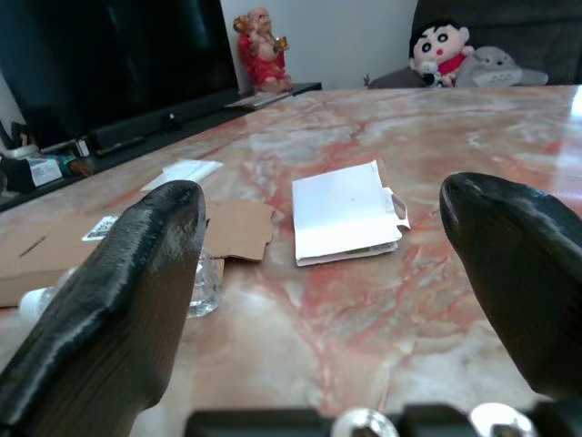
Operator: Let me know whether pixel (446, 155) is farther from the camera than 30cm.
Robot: yes
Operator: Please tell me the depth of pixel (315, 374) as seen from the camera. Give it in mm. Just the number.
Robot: 212
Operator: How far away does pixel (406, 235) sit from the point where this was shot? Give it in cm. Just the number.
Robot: 32.2
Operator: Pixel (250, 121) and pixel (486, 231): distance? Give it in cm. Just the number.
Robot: 77.3
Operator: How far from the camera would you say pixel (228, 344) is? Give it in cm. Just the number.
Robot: 24.3
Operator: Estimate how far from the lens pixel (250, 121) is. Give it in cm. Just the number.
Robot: 81.5
